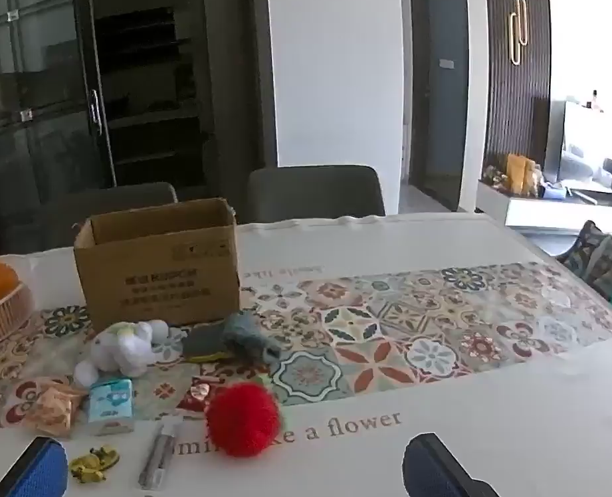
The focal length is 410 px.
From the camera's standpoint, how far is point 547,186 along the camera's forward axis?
2.693 meters

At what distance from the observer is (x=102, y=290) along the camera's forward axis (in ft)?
1.722

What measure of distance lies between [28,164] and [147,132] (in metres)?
0.609

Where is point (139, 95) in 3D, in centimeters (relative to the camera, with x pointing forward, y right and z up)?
(178.7, -76.4, 77.7)

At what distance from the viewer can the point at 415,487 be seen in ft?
0.311

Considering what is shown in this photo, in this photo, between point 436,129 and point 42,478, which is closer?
point 42,478

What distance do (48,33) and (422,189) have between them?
3.490 m

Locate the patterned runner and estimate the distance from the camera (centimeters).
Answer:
(428, 329), 60.4 centimeters

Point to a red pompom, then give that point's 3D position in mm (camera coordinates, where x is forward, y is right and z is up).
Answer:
(242,416), at (377, -61, -166)

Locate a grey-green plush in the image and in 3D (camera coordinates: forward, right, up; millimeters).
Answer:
(232,339), at (485, -88, -110)

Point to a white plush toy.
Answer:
(126,348)

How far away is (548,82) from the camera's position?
267.8 cm

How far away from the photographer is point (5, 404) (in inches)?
16.10

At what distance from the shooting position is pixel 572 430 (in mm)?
413

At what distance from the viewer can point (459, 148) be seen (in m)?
3.226

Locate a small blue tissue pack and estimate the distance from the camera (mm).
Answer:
(110, 407), 397 mm

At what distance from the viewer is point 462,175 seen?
10.622 ft

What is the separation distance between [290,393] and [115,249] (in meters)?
0.299

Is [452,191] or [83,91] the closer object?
[83,91]

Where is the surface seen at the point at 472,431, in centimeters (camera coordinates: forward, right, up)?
(42.1, 20.4, -20.2)

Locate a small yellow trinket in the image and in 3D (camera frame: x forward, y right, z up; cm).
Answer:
[92, 463], at (33.5, -21.6, -21.7)

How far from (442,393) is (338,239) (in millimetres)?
480

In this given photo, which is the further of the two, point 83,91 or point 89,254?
point 83,91
